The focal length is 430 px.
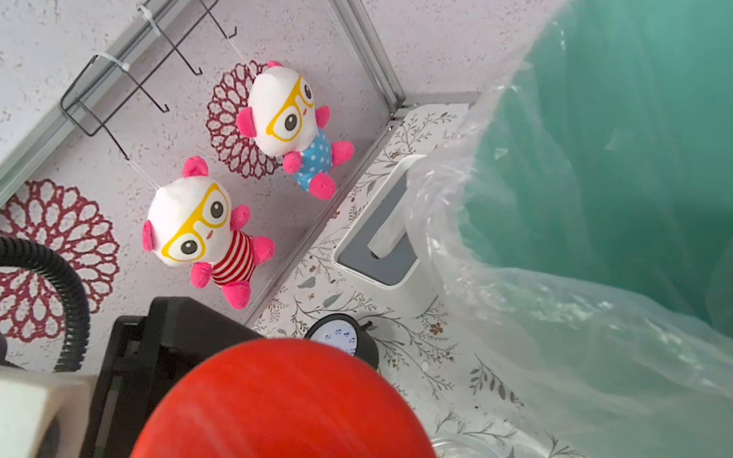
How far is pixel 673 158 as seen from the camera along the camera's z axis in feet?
1.073

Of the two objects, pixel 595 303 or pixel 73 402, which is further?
pixel 595 303

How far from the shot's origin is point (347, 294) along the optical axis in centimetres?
58.9

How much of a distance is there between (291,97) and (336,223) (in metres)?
0.195

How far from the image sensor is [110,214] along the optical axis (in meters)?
0.549

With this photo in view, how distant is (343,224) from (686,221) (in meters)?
0.428

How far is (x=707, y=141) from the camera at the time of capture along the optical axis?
31.6 centimetres

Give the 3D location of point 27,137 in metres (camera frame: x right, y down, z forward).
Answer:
(-0.402, -0.103, 0.445)

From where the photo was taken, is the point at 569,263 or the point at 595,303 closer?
the point at 595,303

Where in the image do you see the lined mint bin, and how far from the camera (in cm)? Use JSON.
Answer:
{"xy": [670, 148], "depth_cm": 32.4}

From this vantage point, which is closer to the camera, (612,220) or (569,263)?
(569,263)

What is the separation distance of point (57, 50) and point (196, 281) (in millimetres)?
320

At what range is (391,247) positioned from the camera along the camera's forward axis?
1.695 feet

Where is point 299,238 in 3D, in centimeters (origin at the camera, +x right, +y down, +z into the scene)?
(-11.9, 1.7, 72.6)

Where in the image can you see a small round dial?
[339, 339]

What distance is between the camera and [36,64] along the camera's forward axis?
0.461 m

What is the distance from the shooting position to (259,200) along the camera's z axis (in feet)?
2.311

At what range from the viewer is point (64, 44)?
1.570 feet

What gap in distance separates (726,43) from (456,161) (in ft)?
0.540
